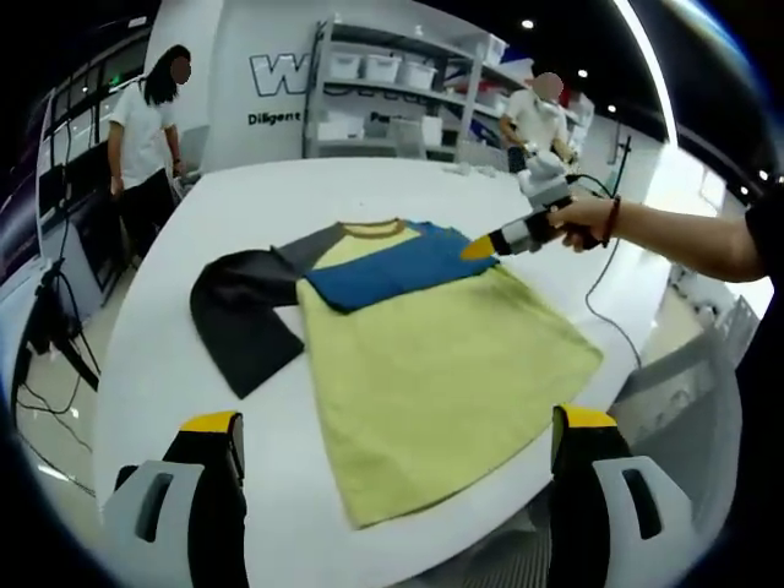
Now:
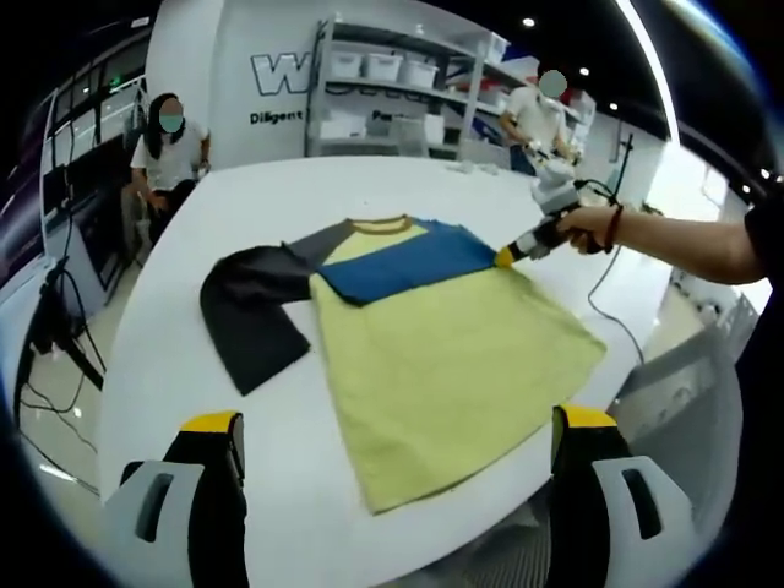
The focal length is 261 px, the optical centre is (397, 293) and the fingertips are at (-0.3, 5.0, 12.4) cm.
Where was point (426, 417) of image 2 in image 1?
[414, 429]
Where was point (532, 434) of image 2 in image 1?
[522, 448]
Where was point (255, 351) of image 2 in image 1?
[246, 354]
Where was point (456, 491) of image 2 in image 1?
[442, 507]
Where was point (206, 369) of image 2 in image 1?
[199, 372]
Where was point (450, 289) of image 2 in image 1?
[441, 295]
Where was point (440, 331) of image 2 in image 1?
[431, 338]
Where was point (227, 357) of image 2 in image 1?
[219, 360]
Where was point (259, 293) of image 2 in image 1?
[247, 297]
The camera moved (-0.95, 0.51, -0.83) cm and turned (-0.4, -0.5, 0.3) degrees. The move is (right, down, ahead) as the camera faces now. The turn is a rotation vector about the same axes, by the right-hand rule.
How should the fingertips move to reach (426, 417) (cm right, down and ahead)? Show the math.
In image 1: (414, 429)
Lens distortion: too large to triangulate
Depth ≈ 20.7 cm
Right of the camera ≈ 2.5 cm
Down from the camera ≈ 10.7 cm
Offset = (right, down, depth) - fingertips = (2.5, 10.7, 20.7) - (-0.3, 5.0, 12.4) = (2.8, 5.7, 8.3) cm
Would the fingertips close on that exact spot? no
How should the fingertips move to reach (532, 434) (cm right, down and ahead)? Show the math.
In image 1: (522, 448)
Lens distortion: too large to triangulate
Depth ≈ 19.8 cm
Right of the camera ≈ 12.8 cm
Down from the camera ≈ 13.4 cm
Offset = (right, down, depth) - fingertips = (12.8, 13.4, 19.8) - (-0.3, 5.0, 12.4) = (13.1, 8.4, 7.4) cm
Would the fingertips close on that exact spot? no
